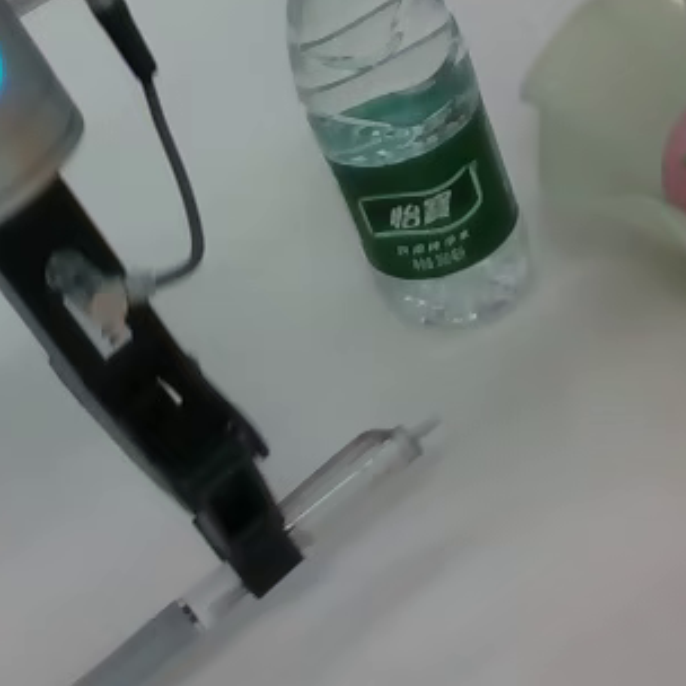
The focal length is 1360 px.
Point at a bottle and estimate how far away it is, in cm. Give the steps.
Pixel: (389, 91)
Edges: (310, 124), (470, 63)
Size in the image = √((470 - 310)² + (124 - 63)²) = 171 px
Physical size ≈ 5.8 cm
Depth = focal length × physical size / size in the image = 1360 × 5.8 / 171 = 46.1 cm
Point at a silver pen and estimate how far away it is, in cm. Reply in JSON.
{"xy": [373, 456], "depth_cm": 44.3}
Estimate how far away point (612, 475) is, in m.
0.434
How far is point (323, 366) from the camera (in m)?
0.528
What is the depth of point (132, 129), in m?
0.741
